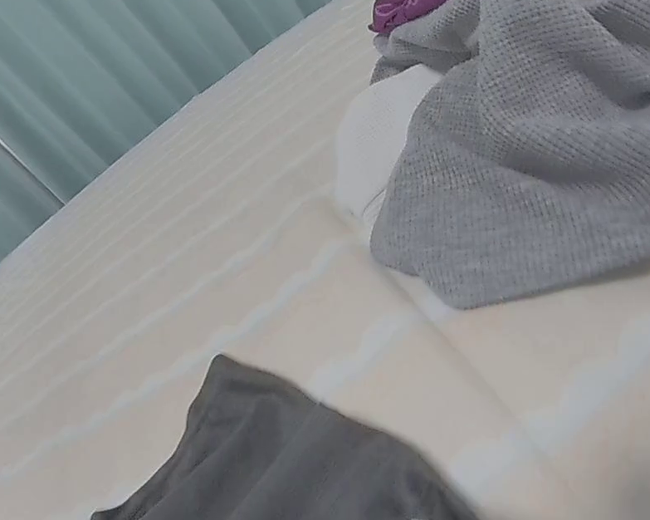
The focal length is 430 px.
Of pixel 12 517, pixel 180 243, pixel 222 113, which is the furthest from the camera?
pixel 222 113

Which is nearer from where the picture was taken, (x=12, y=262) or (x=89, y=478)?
(x=89, y=478)

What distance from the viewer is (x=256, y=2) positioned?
3.822 ft

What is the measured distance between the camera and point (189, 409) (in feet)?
0.720

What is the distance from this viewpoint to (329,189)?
326mm

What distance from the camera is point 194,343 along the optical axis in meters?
0.276

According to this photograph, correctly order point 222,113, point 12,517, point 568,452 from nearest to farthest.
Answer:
point 568,452
point 12,517
point 222,113

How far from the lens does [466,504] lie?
0.138m

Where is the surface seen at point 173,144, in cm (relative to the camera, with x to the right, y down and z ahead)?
(-25.9, -21.0, 72.4)

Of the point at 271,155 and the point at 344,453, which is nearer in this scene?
the point at 344,453

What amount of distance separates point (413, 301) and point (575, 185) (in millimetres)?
90

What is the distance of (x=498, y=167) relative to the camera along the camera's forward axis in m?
0.194

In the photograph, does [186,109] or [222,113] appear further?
[186,109]

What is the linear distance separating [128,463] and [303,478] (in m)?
0.130

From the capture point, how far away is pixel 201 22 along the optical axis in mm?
1137

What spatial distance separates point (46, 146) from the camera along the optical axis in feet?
3.768

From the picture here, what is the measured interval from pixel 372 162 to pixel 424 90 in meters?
0.072

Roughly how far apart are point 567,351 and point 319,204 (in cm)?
19.9

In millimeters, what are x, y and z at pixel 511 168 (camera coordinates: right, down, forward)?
(84, -41, 194)

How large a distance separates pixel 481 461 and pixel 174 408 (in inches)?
6.86

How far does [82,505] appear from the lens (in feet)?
0.669

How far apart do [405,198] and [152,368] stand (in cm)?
19.8

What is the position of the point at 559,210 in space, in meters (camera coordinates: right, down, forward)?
(0.097, -0.022, 0.177)
